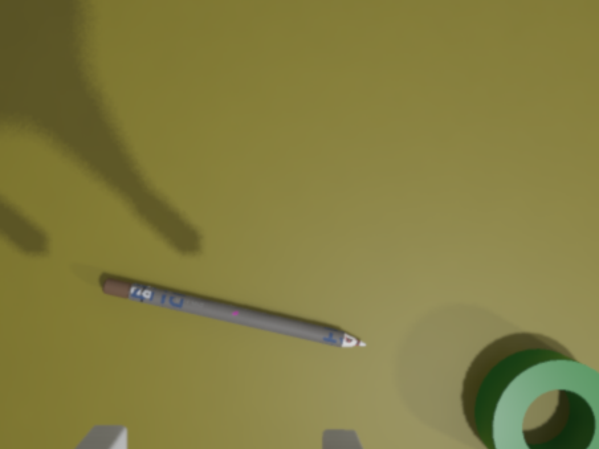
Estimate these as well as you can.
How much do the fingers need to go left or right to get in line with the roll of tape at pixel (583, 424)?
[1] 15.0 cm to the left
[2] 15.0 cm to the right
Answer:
[2]
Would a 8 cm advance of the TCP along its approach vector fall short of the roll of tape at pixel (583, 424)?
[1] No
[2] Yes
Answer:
[2]
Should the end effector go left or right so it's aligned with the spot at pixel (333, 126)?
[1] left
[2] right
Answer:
[2]
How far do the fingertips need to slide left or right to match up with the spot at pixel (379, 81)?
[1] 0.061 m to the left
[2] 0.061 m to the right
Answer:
[2]
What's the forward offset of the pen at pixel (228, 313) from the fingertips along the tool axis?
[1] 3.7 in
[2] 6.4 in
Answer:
[1]
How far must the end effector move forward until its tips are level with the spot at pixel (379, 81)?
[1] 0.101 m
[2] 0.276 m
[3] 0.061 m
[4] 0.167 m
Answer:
[1]
